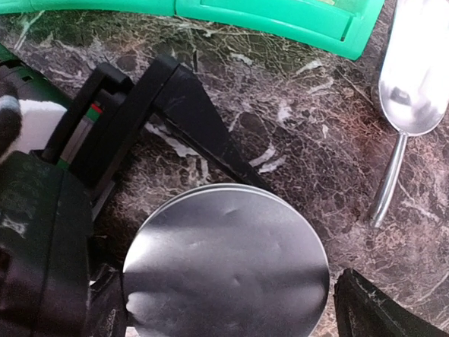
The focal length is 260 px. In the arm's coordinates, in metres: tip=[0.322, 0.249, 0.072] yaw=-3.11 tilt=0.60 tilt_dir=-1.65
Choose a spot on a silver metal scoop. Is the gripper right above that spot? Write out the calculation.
Silver metal scoop: at (417, 76)
Going straight down, the gripper lands at: (231, 287)
Error right in the image ≈ 0.133 m
Error up in the image ≈ 0.113 m
Image right, in the arm's axes = (cos(yaw), sin(yaw)) = (cos(-3.11), sin(-3.11)) = (-1.000, -0.032)
Image up, in the arm's axes = (-sin(yaw), cos(yaw)) = (0.032, -1.000)
Move = error right × image right + error up × image up = 0.133 × (-1.000, -0.032) + 0.113 × (0.032, -1.000) = (-0.129, -0.117) m
Target = tip + move = (0.322, 0.249) + (-0.129, -0.117) = (0.193, 0.132) m
Length of the move = √((-0.129)² + (-0.117)²) = 0.174 m
Lined up (within 0.02 m)? 0.174 ≥ 0.02, so no
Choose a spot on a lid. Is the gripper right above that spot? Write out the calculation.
Lid: at (225, 261)
Going straight down, the gripper lands at: (231, 287)
Error right in the image ≈ -0.004 m
Error up in the image ≈ 0.013 m
Image right, in the arm's axes = (cos(yaw), sin(yaw)) = (cos(-3.11), sin(-3.11)) = (-1.000, -0.032)
Image up, in the arm's axes = (-sin(yaw), cos(yaw)) = (0.032, -1.000)
Move = error right × image right + error up × image up = -0.004 × (-1.000, -0.032) + 0.013 × (0.032, -1.000) = (0.004, -0.013) m
Target = tip + move = (0.322, 0.249) + (0.004, -0.013) = (0.326, 0.236) m
Length of the move = √(0.004² + (-0.013)²) = 0.014 m
Lined up (within 0.02 m)? 0.014 < 0.02, so yes
